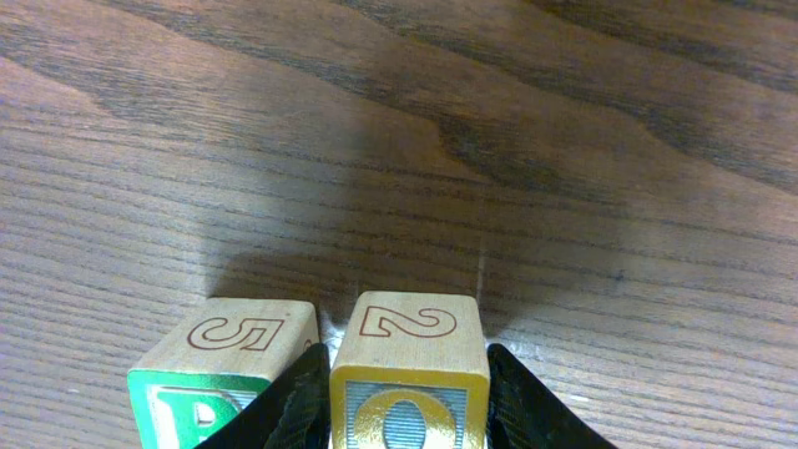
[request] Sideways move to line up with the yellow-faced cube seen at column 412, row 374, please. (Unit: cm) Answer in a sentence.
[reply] The lateral offset of the yellow-faced cube seen at column 412, row 374 from the gripper fingertips is 0.3cm right.
